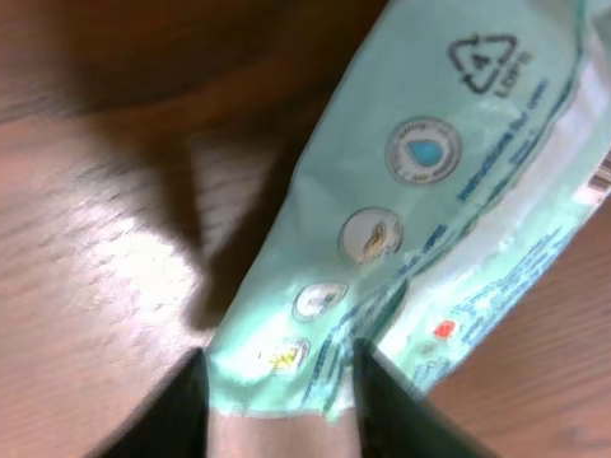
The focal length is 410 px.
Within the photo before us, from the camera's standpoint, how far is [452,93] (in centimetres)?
7.6

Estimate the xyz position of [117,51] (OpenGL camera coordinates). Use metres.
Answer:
(-0.037, 0.035, -0.077)

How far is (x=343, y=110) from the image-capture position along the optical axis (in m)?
0.083

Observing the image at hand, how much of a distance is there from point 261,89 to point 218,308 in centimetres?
6.2

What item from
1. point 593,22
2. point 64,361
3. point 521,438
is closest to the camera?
point 593,22

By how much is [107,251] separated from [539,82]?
0.098m

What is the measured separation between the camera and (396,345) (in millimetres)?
98

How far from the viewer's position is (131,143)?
0.284ft

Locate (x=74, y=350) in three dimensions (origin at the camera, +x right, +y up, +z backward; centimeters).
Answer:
(-6.5, -3.4, -11.1)

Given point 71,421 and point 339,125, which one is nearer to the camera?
point 339,125

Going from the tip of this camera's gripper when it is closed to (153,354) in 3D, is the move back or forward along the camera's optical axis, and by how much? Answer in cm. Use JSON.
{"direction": "forward", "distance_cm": 2.5}

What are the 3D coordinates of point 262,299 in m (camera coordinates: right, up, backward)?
(-0.009, -0.015, -0.090)

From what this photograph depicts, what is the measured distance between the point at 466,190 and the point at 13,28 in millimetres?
90

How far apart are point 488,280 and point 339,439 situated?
0.345ft

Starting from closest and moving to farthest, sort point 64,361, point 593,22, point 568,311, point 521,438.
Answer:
point 593,22 < point 64,361 < point 568,311 < point 521,438

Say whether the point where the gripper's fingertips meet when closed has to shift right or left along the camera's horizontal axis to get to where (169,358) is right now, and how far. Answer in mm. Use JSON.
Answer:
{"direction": "left", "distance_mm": 32}

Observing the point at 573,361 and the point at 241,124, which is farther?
the point at 573,361

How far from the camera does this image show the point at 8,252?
92 millimetres

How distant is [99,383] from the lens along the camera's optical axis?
0.120 meters

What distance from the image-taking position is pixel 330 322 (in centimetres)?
9.3

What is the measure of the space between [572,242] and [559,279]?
0.050ft

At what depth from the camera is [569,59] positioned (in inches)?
3.02

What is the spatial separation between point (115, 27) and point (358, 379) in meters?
0.084

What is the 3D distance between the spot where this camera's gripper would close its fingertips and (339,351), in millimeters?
18

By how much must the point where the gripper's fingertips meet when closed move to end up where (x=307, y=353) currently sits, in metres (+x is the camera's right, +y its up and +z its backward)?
(0.009, 0.006, -0.002)

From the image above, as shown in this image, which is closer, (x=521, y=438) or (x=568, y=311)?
(x=568, y=311)

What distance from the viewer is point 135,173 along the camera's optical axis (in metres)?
0.090
